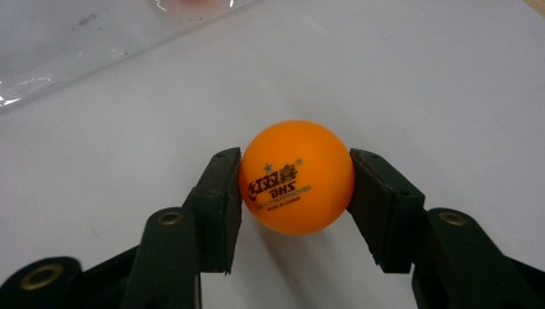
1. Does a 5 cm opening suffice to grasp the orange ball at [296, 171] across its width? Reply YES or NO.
YES
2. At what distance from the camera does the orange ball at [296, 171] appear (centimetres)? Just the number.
6.9
